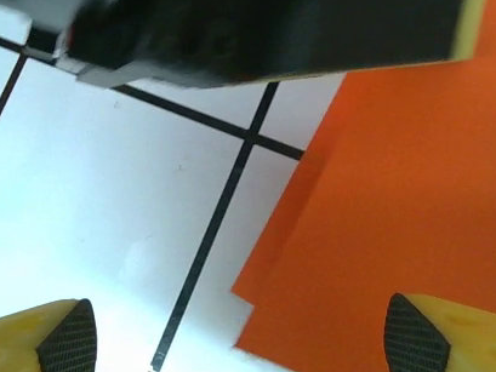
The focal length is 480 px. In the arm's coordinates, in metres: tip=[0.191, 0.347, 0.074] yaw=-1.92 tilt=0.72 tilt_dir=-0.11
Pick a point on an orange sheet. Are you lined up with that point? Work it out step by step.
Orange sheet: at (466, 188)
Spot straight below the gripper: (278, 298)
Gap right in the picture ≈ 0.058 m
Gap up in the picture ≈ 0.032 m
Picture right, in the arm's axes = (cos(yaw), sin(yaw)) = (cos(-1.92), sin(-1.92)) = (-0.342, -0.940)
Picture up, in the arm's axes = (-sin(yaw), cos(yaw)) = (0.940, -0.342)
Move = gap right · picture right + gap up · picture up = 0.058 · (-0.342, -0.940) + 0.032 · (0.940, -0.342) = (0.010, -0.065) m
Target = tip + move = (0.191, 0.347) + (0.010, -0.065) = (0.201, 0.282) m
Distance to move = √(0.010² + (-0.065)²) = 0.066 m
Lined up (within 0.02 m)? 0.066 ≥ 0.02, so no
